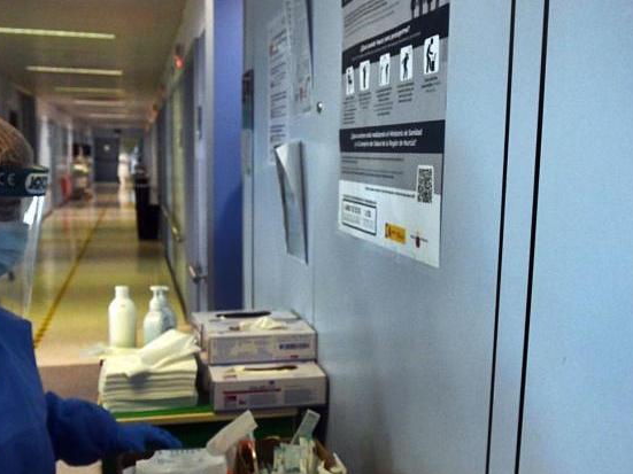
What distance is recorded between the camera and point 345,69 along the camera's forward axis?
172cm

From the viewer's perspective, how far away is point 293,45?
7.23ft

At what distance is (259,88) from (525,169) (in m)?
2.03

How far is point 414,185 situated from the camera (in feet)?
4.38

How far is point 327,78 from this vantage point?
1883 mm

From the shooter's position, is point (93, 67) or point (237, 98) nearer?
point (237, 98)

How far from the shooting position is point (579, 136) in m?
0.84

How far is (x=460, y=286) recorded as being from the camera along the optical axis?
3.84ft

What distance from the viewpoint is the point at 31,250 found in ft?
5.32

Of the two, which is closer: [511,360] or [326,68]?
[511,360]

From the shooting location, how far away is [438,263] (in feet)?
4.11

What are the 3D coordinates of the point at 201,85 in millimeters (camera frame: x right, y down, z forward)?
(-665, -883, 4444)

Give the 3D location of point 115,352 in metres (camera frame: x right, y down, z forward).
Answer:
(-0.61, 0.36, 2.30)

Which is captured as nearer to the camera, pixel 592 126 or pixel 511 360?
pixel 592 126

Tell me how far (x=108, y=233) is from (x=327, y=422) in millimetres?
12032

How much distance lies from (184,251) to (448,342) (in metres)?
5.47

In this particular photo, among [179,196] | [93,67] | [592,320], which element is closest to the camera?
[592,320]

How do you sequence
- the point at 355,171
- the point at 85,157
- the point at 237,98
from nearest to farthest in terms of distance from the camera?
the point at 355,171 → the point at 237,98 → the point at 85,157

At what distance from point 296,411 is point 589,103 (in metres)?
1.45

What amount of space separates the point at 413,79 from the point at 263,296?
1751 mm

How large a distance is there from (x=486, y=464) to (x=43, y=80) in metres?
12.7

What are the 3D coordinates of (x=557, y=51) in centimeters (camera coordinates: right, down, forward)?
(29, -23, 89)

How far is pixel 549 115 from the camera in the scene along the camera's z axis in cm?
91
